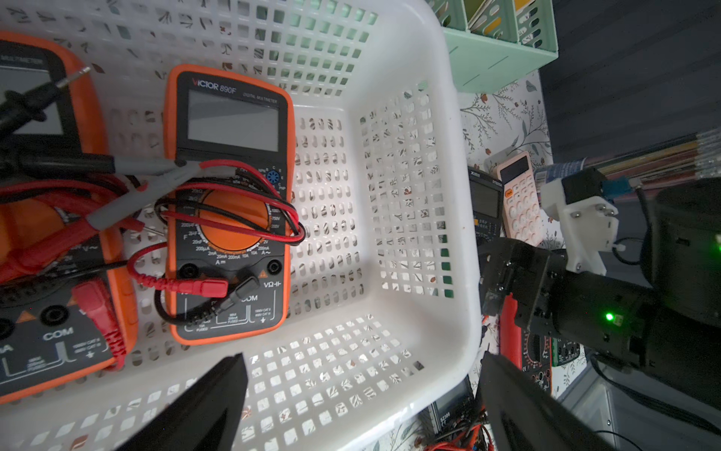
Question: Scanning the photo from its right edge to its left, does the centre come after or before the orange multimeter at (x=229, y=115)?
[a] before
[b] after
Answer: a

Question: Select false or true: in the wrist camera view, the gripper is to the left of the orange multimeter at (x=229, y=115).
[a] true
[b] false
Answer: b

